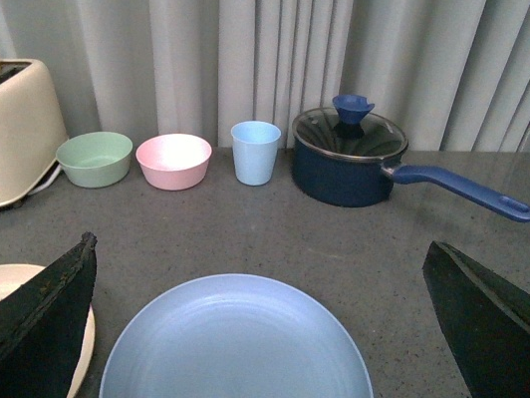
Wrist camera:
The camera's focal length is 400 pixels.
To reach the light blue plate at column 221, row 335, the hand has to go left.
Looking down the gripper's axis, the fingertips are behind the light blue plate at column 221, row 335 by 0.175 m.
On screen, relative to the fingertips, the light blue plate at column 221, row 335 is lower.
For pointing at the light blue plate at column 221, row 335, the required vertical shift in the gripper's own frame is down.
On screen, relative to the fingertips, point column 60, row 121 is higher.
